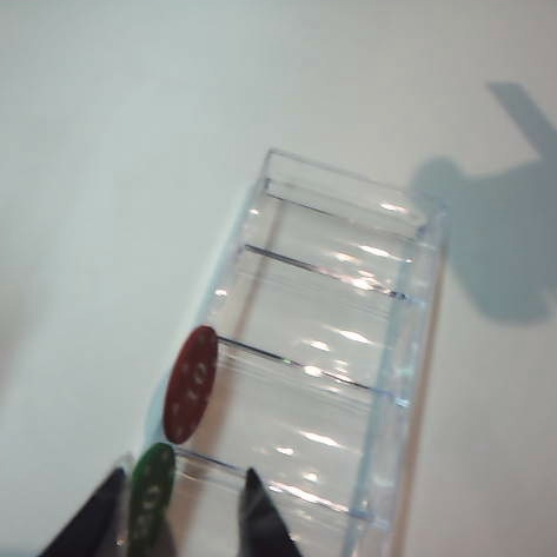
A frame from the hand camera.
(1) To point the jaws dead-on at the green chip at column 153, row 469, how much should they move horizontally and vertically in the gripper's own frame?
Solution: It's 1.4 cm left and 4.1 cm down.
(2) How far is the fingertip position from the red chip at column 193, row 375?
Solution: It's 7.2 cm.
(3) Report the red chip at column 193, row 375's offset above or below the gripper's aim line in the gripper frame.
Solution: Go 2.9 cm down.
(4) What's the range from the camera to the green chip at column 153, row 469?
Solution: 15.1 cm from the camera.
